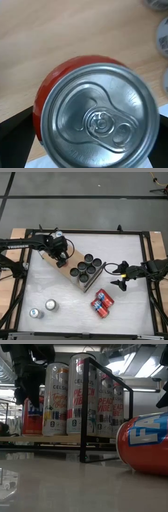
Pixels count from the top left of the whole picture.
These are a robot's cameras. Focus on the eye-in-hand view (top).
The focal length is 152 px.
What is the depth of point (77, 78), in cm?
7.2
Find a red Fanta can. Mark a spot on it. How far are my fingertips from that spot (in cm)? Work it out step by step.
Where the fingertips would meet: at (84, 111), depth ~ 11.0 cm
Red Fanta can: at (96, 110), depth ~ 7.2 cm
Ahead = object depth - fingertip depth = 7.2 - 11.0 = -3.8 cm
Right of the fingertips ~ 0.2 cm
Down from the fingertips ~ -0.7 cm
Total distance = sqrt(ahead**2 + right**2 + down**2) = sqrt((-3.8)**2 + 0.2**2 + (-0.7)**2) = 3.9 cm
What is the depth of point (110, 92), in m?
0.072
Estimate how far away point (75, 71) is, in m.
0.071
